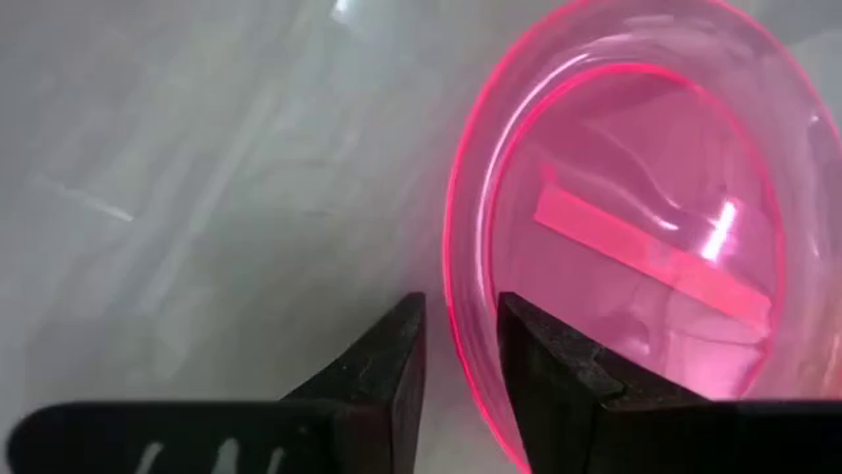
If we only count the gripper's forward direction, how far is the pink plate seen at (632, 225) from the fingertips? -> 27 mm.
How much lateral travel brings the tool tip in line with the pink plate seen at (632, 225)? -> Right: 53 mm.
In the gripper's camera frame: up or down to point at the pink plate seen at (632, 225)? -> Up.
